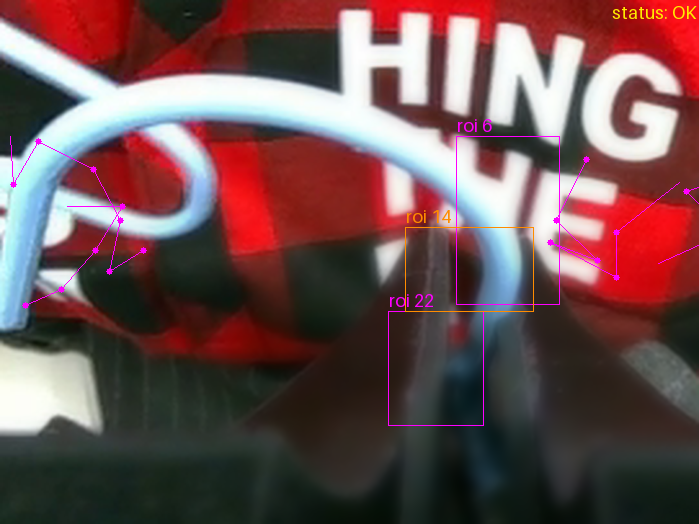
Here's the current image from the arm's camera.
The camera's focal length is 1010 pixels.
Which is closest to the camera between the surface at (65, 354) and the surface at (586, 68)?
The surface at (586, 68).

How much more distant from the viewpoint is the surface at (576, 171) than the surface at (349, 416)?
23 cm.

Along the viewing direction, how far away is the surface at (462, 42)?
31 cm.

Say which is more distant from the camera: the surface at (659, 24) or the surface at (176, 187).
The surface at (176, 187).

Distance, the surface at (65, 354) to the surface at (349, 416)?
42 cm.

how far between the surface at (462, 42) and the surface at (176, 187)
10 cm.

